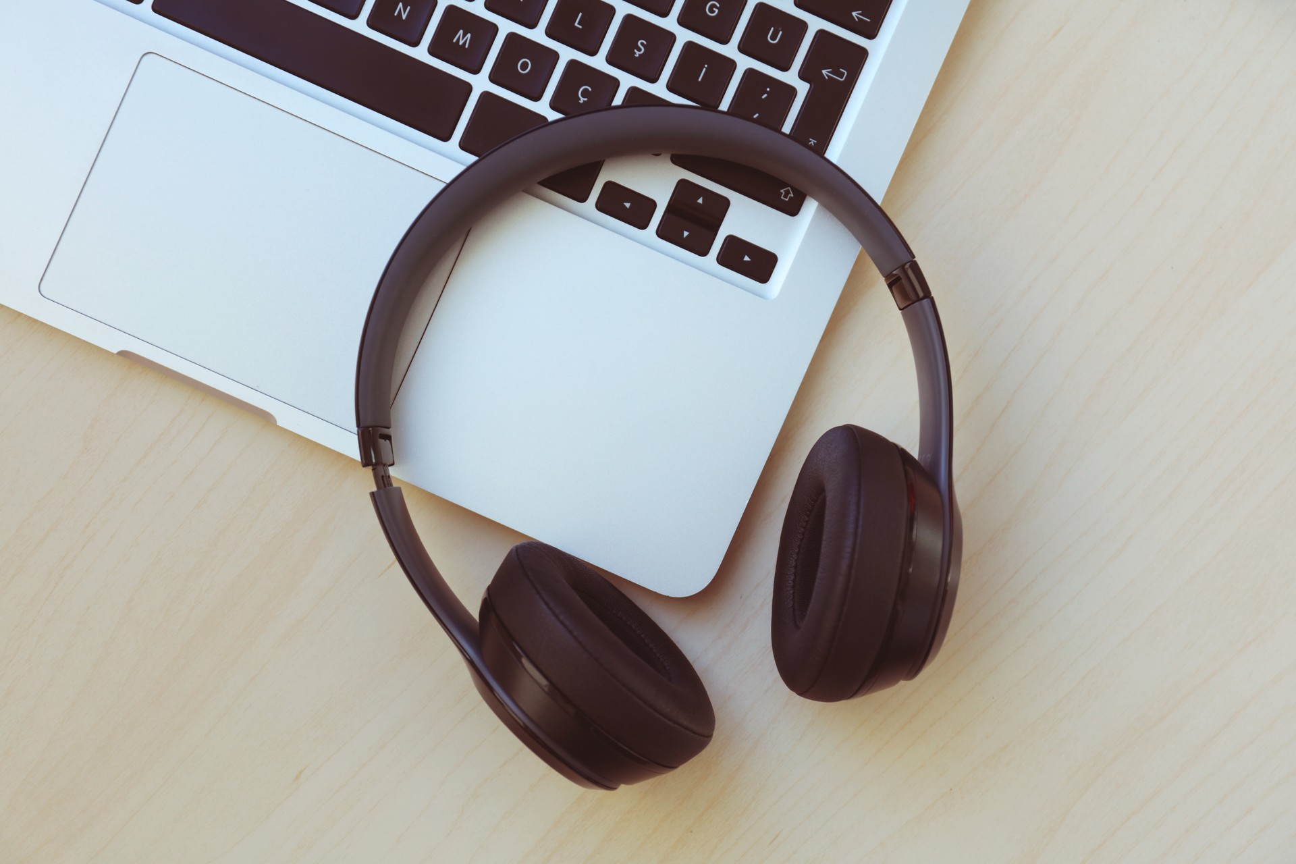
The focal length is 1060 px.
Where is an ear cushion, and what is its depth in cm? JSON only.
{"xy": [840, 563], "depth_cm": 27.1}
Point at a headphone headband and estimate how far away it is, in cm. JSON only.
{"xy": [599, 146], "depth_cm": 29.0}
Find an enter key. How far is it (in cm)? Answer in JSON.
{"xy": [826, 87], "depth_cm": 31.0}
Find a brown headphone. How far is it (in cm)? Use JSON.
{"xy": [832, 514], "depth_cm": 27.6}
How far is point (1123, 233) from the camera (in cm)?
32.6
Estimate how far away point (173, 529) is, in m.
0.32
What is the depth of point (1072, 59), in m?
0.33
